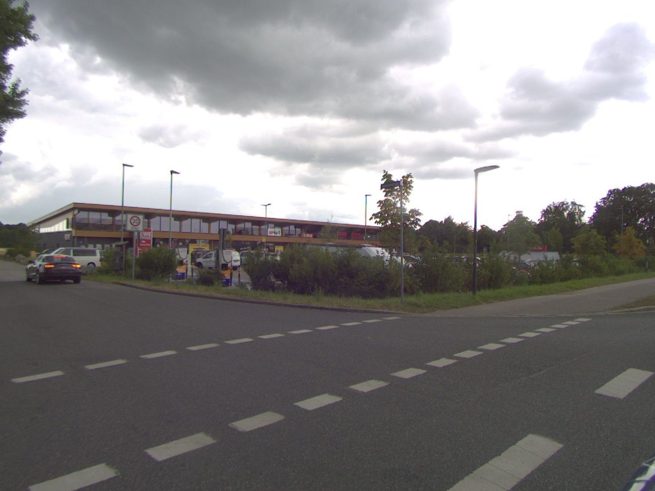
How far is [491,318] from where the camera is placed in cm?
1014

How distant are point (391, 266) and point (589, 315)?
6950 millimetres

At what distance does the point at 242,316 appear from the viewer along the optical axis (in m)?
10.2

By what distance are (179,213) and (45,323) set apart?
2717 inches

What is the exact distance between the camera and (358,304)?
486 inches

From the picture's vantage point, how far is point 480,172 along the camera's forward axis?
13954 mm

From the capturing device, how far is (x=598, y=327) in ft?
28.1

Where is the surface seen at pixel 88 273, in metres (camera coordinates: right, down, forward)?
(-16.48, 1.82, 29.41)

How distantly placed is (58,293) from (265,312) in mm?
9008

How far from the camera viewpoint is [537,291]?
53.7ft

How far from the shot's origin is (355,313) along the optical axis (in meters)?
11.4

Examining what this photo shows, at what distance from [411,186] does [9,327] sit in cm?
1500

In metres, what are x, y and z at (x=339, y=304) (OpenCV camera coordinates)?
(0.33, 1.66, 12.74)

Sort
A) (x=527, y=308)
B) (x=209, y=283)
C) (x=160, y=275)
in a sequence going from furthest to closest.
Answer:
(x=160, y=275) → (x=209, y=283) → (x=527, y=308)

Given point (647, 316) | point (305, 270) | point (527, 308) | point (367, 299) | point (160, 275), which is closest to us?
point (647, 316)

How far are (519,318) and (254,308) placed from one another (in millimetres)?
6579

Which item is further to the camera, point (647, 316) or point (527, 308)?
point (527, 308)

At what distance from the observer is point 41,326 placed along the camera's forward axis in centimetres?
878

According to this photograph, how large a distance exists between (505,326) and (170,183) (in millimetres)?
22273

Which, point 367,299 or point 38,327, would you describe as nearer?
point 38,327

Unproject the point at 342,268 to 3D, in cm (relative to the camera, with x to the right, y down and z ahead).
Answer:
(58, 91, 1834)

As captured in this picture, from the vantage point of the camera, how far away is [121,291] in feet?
54.4

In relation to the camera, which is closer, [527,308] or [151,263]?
[527,308]
